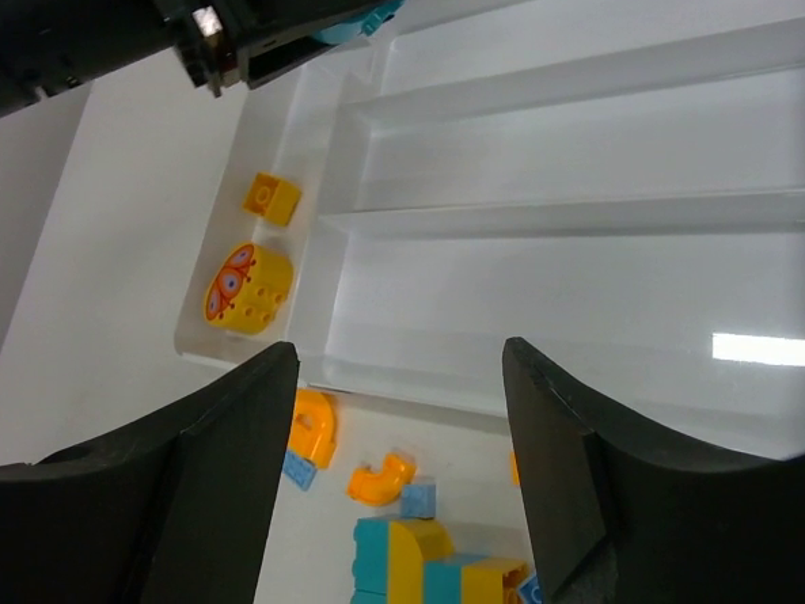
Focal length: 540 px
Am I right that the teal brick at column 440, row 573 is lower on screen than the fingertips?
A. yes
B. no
A
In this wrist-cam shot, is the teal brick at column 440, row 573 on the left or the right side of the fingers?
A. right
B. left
A
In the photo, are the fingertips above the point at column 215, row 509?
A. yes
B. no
A
